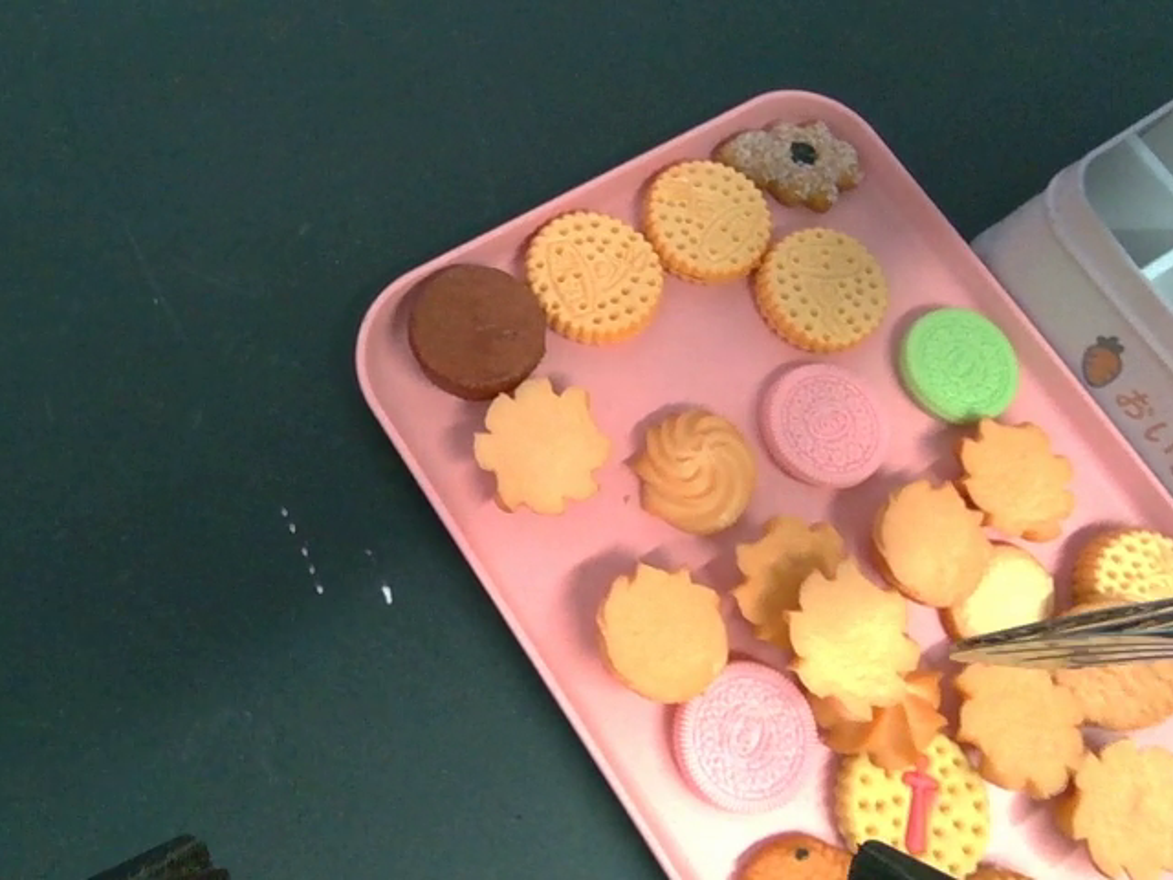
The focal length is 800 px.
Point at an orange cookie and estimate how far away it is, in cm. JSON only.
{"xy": [931, 541], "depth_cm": 25.7}
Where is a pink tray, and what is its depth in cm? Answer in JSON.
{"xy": [548, 560], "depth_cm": 25.2}
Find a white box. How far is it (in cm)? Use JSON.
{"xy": [1148, 257], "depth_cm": 27.5}
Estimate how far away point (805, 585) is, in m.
0.235
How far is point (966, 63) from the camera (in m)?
0.338
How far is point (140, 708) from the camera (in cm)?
22.8
